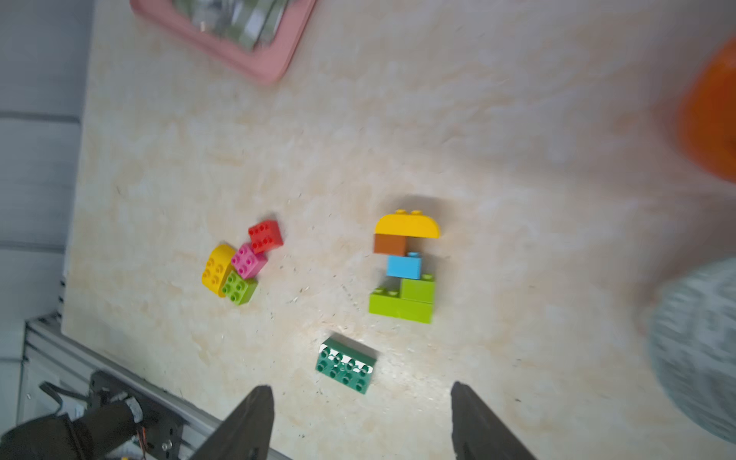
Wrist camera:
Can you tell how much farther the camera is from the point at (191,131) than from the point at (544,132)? 5.4 inches
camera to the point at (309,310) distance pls 12.8 inches
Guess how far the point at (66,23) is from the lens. 17.5 inches
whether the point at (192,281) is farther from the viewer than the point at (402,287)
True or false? True
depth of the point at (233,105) 13.8 inches
